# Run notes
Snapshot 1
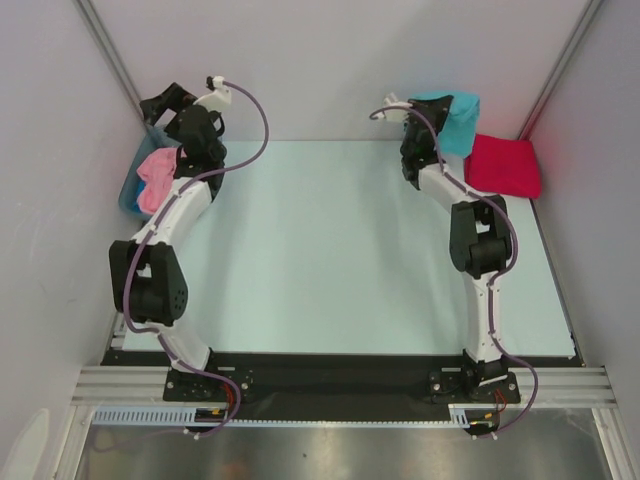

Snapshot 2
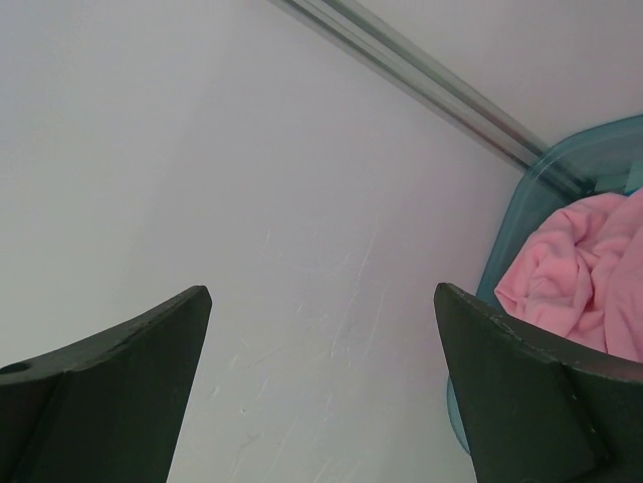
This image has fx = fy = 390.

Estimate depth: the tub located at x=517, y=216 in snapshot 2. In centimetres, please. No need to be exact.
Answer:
47cm or so.
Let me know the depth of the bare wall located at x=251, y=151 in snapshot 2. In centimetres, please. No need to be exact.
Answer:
That's 36cm.
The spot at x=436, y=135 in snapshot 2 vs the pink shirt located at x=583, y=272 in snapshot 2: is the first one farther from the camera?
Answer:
Yep.
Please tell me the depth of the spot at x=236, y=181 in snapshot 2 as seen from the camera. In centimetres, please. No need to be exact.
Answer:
The depth is 35cm.
